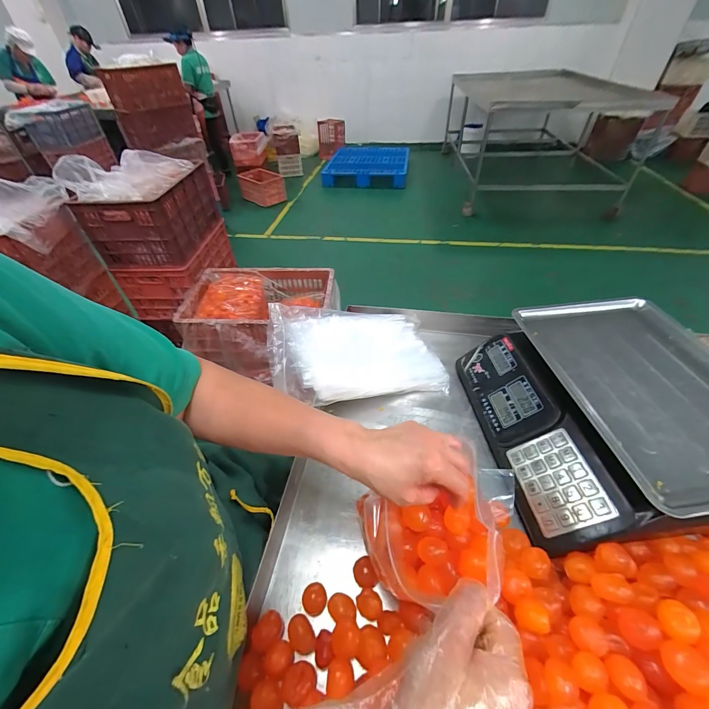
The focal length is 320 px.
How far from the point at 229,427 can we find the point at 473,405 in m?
0.392

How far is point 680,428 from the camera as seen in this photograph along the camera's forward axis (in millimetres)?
386

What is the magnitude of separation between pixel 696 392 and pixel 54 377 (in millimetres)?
662

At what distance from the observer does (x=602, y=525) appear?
0.362 metres

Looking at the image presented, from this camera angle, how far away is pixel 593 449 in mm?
396

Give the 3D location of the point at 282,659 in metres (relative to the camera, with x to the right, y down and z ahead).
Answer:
(-0.074, 0.316, 0.332)

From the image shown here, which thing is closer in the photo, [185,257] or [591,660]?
[591,660]

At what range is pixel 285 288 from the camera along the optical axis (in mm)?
1185

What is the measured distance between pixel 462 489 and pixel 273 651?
263 mm

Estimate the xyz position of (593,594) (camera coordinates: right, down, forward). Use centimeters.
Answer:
(25.1, 25.2, 33.6)

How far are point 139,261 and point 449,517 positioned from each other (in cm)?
128.6

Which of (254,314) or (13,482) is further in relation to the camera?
(254,314)

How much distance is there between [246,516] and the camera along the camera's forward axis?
391mm

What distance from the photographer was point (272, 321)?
53.6 cm

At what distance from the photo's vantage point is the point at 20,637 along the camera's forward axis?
0.142m

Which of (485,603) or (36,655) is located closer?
(36,655)

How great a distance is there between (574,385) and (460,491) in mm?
254

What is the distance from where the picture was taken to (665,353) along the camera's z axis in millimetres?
468

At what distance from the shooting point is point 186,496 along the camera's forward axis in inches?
8.94

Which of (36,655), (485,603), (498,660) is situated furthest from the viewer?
(485,603)

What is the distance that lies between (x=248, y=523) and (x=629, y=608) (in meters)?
0.413

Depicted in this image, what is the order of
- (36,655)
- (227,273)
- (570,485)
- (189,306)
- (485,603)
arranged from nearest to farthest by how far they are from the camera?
(36,655) < (485,603) < (570,485) < (189,306) < (227,273)

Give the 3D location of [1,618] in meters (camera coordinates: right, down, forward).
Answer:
(-0.155, 0.116, 0.140)
